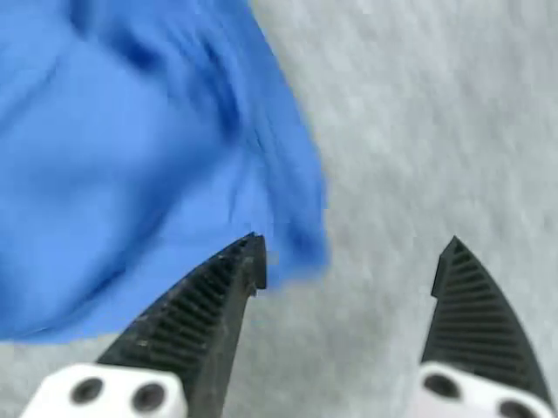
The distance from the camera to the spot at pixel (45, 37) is 14.4 cm.
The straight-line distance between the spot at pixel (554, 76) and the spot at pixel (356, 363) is 18.0 cm.
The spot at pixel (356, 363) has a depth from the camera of 22.3 cm.
